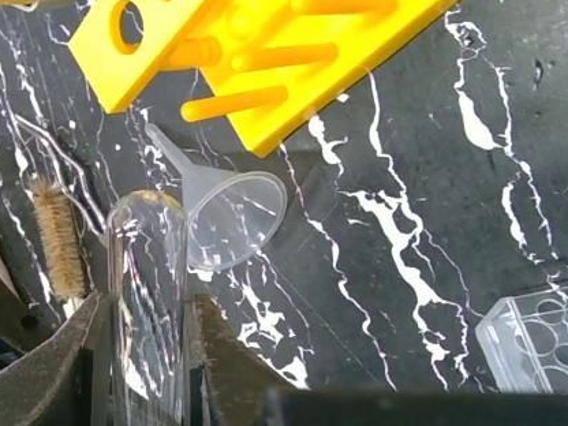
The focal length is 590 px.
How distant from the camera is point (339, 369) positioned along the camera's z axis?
335mm

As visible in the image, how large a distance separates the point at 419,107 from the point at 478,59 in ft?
0.099

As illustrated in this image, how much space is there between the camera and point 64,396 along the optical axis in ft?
0.279

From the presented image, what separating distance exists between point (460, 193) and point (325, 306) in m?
0.096

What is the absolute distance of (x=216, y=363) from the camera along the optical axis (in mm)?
93

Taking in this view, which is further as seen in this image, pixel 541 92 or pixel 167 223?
pixel 541 92

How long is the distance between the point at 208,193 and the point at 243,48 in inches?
3.40

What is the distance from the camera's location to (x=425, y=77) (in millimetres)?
271

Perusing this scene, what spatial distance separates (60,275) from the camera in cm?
43.1

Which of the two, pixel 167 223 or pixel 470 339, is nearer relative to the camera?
pixel 167 223

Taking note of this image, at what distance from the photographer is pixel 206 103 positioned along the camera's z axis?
245mm

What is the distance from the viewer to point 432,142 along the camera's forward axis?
0.277m

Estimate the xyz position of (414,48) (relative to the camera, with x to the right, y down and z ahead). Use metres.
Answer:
(0.054, -0.070, 0.270)

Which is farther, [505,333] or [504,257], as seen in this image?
[504,257]

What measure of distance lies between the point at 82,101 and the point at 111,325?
292 millimetres

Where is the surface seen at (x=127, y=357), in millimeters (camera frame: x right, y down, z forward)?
(-41, 37, 148)

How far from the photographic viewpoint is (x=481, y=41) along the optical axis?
10.09 inches
